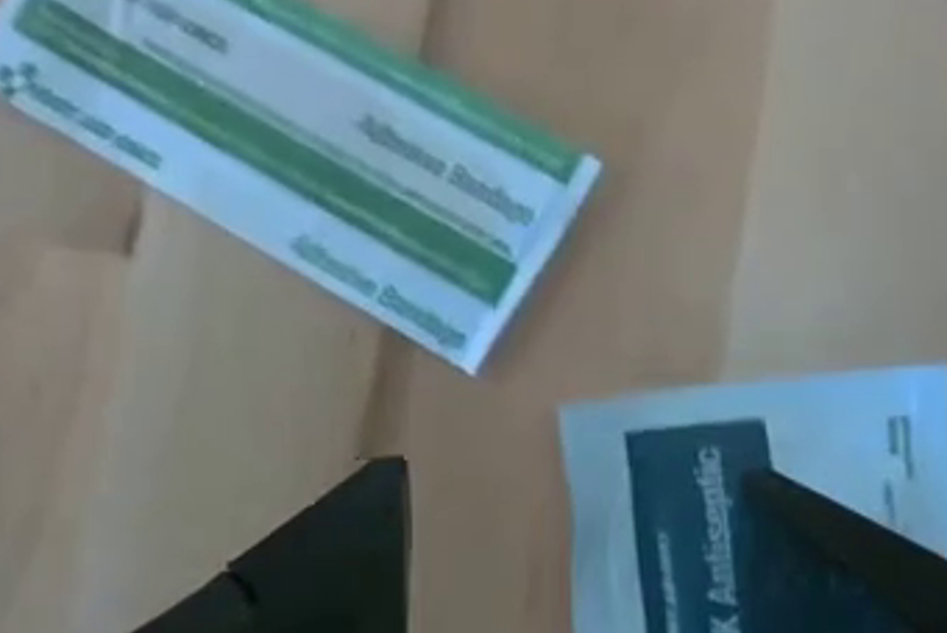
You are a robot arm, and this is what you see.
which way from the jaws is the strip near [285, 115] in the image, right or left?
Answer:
left
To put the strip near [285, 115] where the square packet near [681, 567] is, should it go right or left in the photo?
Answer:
right
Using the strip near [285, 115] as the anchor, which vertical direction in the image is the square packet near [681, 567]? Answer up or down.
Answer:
down
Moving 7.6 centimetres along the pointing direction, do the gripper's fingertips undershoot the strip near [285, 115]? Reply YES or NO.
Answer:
NO.
